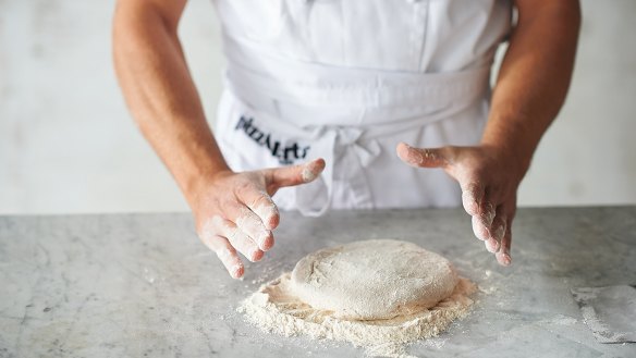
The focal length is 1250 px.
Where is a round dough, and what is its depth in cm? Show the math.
Position in the image: (374, 279)
Edges: (291, 283), (456, 276)
Apparent size = sqrt((456 - 291)^2 + (283 - 276)^2) = 165 px
True size ≈ 20.0 cm
Distance = focal length * true size / apparent size = 1250 * 20.0 / 165 = 151.5 cm
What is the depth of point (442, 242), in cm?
167.7
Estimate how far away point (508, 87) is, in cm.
174.0
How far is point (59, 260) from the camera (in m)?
1.610
